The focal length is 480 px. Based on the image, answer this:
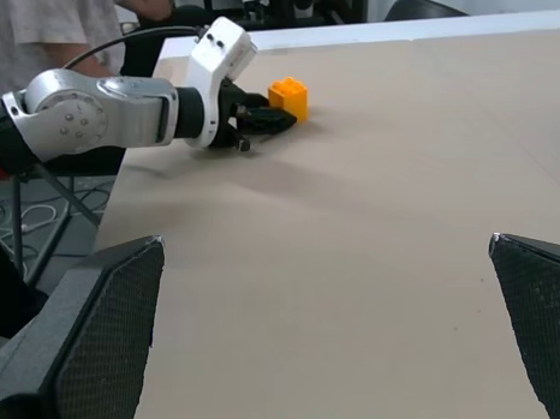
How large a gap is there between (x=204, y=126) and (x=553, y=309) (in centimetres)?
39.9

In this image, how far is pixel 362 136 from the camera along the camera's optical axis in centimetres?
49.2

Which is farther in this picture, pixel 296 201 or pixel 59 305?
pixel 296 201

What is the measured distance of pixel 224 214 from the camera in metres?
0.39

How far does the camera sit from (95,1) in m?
0.92

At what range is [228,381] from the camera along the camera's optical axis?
0.857ft

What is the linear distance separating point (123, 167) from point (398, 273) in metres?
0.28

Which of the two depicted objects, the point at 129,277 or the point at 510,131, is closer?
the point at 129,277

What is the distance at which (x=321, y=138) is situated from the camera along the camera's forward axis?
1.611 feet

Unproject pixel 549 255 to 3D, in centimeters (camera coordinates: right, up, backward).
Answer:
(4.7, -0.8, -8.1)

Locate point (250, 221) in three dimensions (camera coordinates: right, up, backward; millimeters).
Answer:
(-23, -9, -377)

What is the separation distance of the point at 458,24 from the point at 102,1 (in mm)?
680

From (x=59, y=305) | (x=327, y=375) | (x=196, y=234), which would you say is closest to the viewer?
(x=59, y=305)

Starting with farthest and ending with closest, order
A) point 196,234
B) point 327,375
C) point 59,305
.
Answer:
point 196,234 → point 327,375 → point 59,305

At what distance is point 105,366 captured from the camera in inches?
2.76

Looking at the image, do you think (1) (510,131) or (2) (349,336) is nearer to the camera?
(2) (349,336)

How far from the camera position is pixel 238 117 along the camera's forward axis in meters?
0.48

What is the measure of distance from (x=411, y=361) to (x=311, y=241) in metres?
0.12

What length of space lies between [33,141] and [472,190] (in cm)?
35.3

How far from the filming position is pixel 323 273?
325mm

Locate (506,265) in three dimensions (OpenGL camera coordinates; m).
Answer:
(0.046, -0.011, -0.095)

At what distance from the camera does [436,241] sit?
34.6 centimetres
